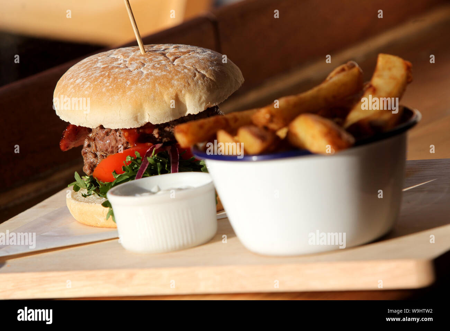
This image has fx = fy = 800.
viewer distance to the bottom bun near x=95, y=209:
50 cm.
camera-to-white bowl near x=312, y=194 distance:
38 cm.
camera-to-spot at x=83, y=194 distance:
52 cm.
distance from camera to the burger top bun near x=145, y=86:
49 cm.
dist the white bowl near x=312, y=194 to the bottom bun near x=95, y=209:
17 cm.
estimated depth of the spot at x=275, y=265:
39 cm.
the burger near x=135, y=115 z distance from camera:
49 cm.
